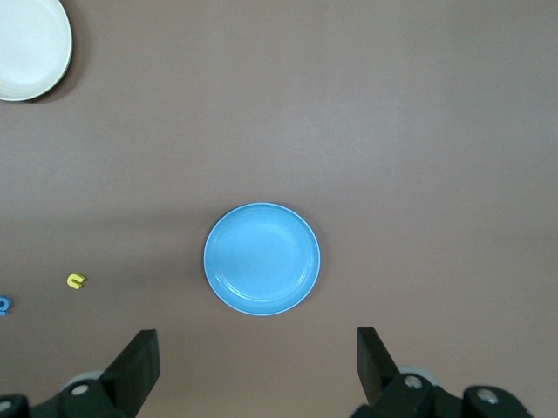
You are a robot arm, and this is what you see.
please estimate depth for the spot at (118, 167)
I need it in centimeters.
57.4cm
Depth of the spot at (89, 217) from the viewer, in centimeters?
58.4cm
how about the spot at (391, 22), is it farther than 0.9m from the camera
no
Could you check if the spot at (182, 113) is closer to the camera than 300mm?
no
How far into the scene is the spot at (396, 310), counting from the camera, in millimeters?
610mm
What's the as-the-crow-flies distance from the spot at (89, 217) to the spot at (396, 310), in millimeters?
569mm
